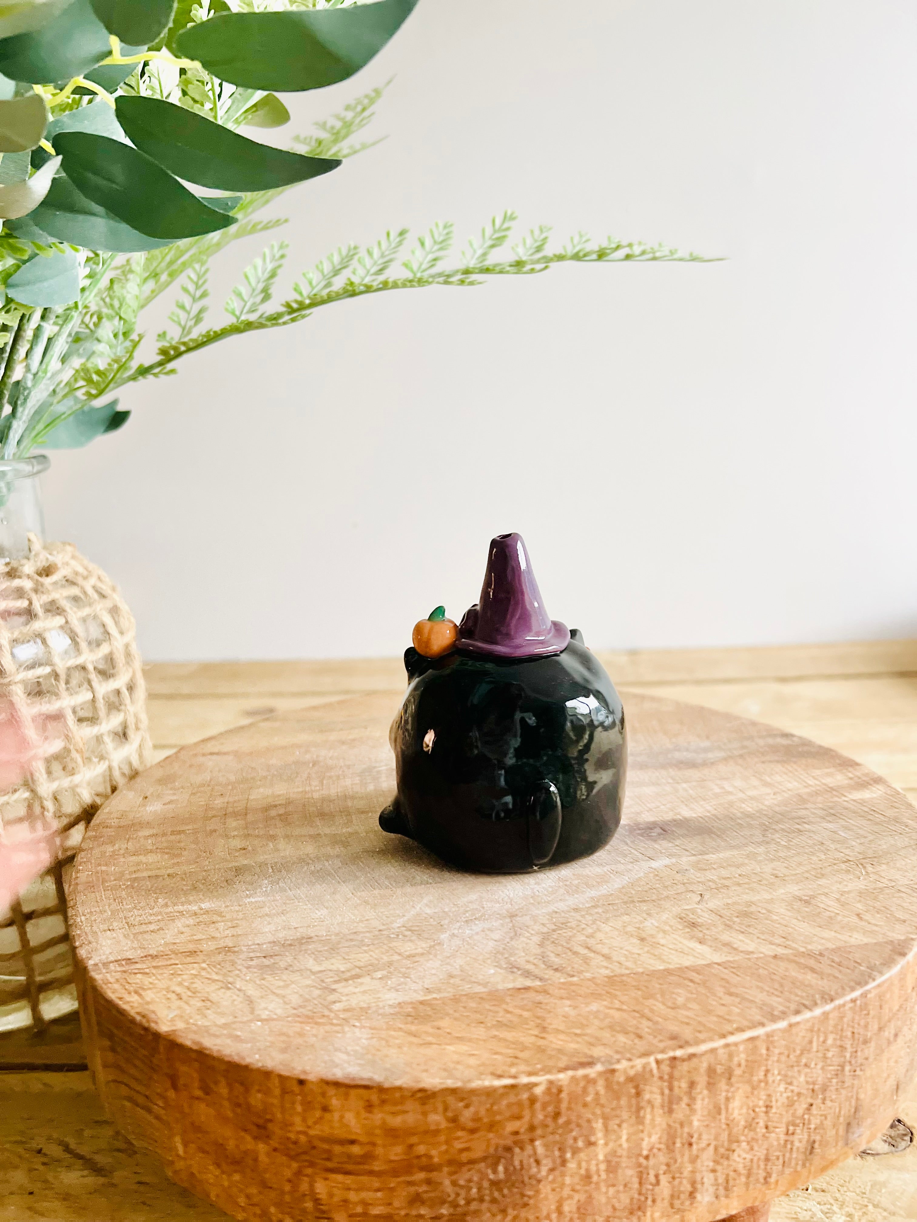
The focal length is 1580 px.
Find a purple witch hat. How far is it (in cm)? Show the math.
Position in the image: (510, 609)
Opposite edges: (503, 535), (516, 656)
Apparent size = sqrt((516 - 503)^2 + (656 - 535)^2) = 122 px
True size ≈ 4.4 cm
Depth = focal length * true size / apparent size = 1580 * 4.4 / 122 = 57.0 cm
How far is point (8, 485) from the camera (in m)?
0.600
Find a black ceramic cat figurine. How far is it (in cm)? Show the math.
Position in the image: (506, 732)
Opposite edges: (499, 537), (511, 871)
Apparent size = sqrt((511 - 499)^2 + (871 - 537)^2) = 334 px
True size ≈ 12.0 cm
Depth = focal length * true size / apparent size = 1580 * 12.0 / 334 = 56.8 cm
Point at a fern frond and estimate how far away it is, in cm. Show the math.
Position in the image: (429, 276)
Opposite edges: (116, 384), (713, 262)
Apparent size = sqrt((713 - 116)^2 + (384 - 262)^2) = 609 px
True size ≈ 22.3 cm
Depth = focal length * true size / apparent size = 1580 * 22.3 / 609 = 57.9 cm
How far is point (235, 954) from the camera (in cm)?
52.0
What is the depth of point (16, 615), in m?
0.598
